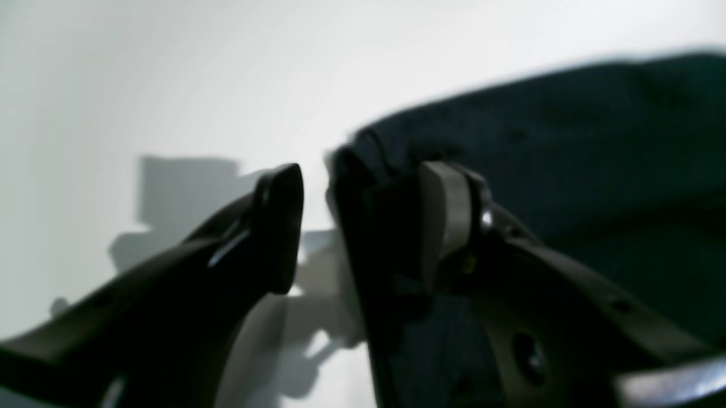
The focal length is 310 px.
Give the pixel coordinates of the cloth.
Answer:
[568, 141]

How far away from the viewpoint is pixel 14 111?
0.16 m

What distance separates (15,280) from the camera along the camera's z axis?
153 mm

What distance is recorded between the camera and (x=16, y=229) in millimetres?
155
